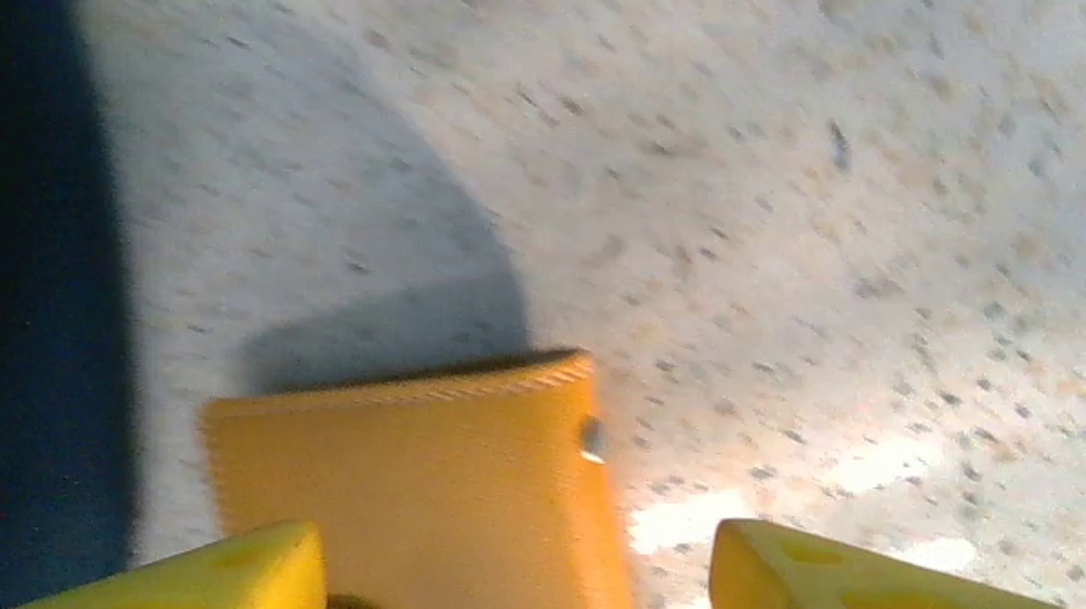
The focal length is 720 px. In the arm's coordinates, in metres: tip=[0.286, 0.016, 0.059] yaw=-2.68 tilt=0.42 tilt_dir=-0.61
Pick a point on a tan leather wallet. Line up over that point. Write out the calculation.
Tan leather wallet: pixel (453, 489)
Spot straight below the gripper: (554, 476)
Error right in the picture ≈ -0.019 m
Error up in the picture ≈ -0.004 m
Picture right, in the arm's axes = (cos(yaw), sin(yaw)) = (cos(-2.68), sin(-2.68)) = (-0.895, -0.445)
Picture up, in the arm's axes = (-sin(yaw), cos(yaw)) = (0.445, -0.895)
Move = error right * picture right + error up * picture up = -0.019 * (-0.895, -0.445) + (-0.004) * (0.445, -0.895) = (0.015, 0.012) m
Target = tip + move = (0.286, 0.016) + (0.015, 0.012) = (0.301, 0.028) m
Distance to move = sqrt(0.015^2 + 0.012^2) = 0.019 m
Lined up before the move (within 0.02 m)? 0.019 < 0.02, so yes
